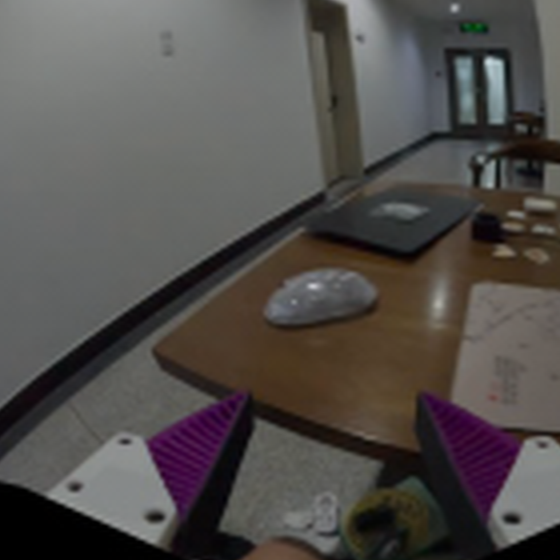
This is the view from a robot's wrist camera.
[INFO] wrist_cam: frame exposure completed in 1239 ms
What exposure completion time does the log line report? 1239 ms
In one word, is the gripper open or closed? Open
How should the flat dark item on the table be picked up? Grip it firmly by an edge and keep it level so it doesn't slip or get bumped.
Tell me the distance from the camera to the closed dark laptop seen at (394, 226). roughly 52 centimetres
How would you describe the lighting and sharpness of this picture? Dim and slightly blurry
